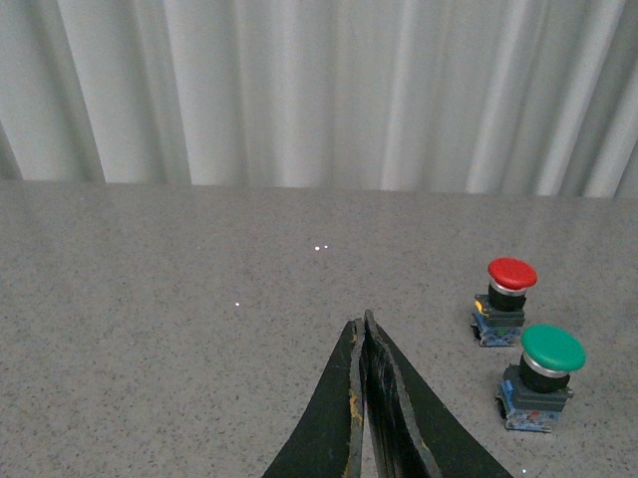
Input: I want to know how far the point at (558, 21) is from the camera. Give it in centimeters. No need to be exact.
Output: It's about 53 cm away.
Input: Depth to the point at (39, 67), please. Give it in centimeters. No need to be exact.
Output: 60 cm from the camera.
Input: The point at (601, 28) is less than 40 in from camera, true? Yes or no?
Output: Yes.
